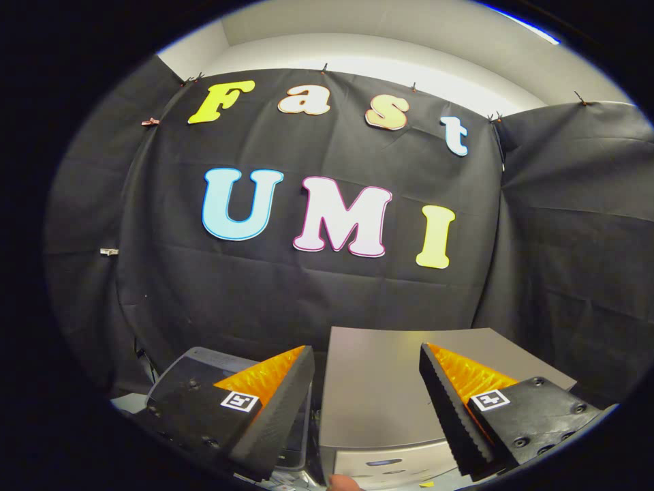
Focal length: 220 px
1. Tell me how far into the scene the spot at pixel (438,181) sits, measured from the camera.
33.5 inches, roughly.
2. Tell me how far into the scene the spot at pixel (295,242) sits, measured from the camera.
32.0 inches, roughly.
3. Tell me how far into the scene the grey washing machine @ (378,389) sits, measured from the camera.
8.8 inches, roughly.
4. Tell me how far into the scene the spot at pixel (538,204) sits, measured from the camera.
23.1 inches, roughly.
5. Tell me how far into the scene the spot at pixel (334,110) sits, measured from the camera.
32.3 inches, roughly.
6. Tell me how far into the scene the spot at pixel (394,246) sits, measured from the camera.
33.3 inches, roughly.
